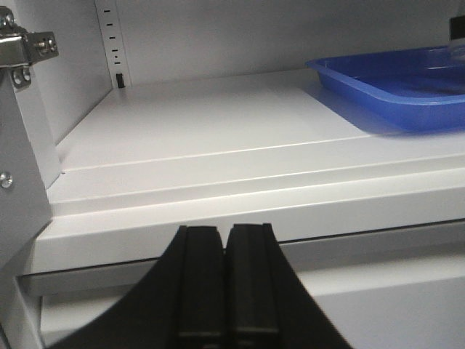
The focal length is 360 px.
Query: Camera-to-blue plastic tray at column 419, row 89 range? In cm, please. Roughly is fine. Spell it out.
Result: forty-three centimetres
